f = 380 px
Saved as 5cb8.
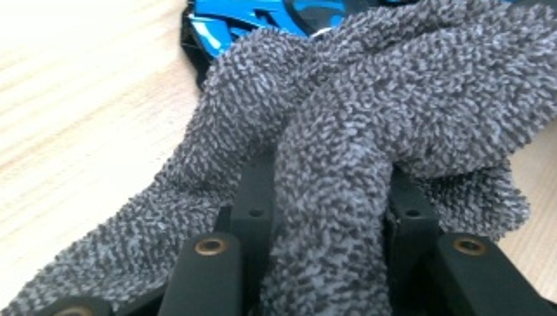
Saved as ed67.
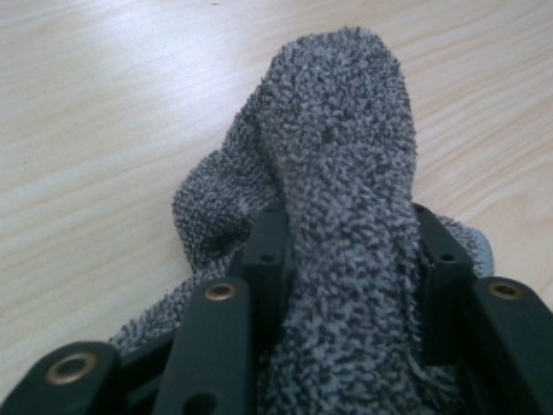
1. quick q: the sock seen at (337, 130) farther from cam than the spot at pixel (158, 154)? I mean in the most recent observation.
no
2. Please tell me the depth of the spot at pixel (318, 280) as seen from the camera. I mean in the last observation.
The image puts the spot at pixel (318, 280) at a depth of 6.9 centimetres.
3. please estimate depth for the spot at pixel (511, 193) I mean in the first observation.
The spot at pixel (511, 193) lies at roughly 9.1 centimetres from the camera.
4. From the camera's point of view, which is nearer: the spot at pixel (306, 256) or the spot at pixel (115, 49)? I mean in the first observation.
Of the spot at pixel (306, 256) and the spot at pixel (115, 49), the camera is closer to the spot at pixel (306, 256).
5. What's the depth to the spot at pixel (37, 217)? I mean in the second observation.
The image puts the spot at pixel (37, 217) at a depth of 14.6 centimetres.
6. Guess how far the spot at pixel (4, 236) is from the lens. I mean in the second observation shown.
Seen from the camera, the spot at pixel (4, 236) lies at a depth of 14.1 centimetres.
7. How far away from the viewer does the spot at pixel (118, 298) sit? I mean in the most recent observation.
Measured from the camera, the spot at pixel (118, 298) is 12.8 centimetres away.
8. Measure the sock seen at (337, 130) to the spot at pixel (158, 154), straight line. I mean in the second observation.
The straight-line distance between the sock seen at (337, 130) and the spot at pixel (158, 154) is 10.2 centimetres.
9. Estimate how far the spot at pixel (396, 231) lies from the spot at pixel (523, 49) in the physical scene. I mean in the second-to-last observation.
Straight-line distance, the spot at pixel (523, 49) to the spot at pixel (396, 231): 4.8 centimetres.
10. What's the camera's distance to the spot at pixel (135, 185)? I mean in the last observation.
Looking through the camera, the spot at pixel (135, 185) is about 15.5 centimetres away.
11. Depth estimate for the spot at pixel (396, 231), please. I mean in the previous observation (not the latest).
The image puts the spot at pixel (396, 231) at a depth of 6.3 centimetres.
